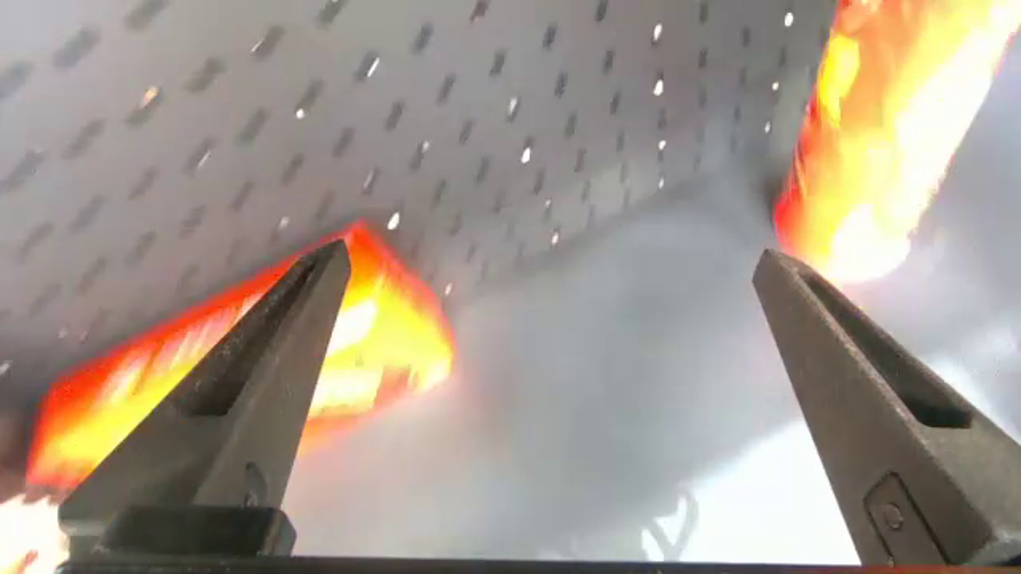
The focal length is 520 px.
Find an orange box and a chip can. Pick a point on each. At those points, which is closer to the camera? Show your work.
Orange box: at (380, 332), depth ≈ 24.9 cm
Chip can: at (878, 144), depth ≈ 20.7 cm
Depths: 20.7 < 24.9
Closer to the camera: chip can
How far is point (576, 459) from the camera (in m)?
0.26
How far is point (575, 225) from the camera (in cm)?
31.0
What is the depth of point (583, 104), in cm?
24.7
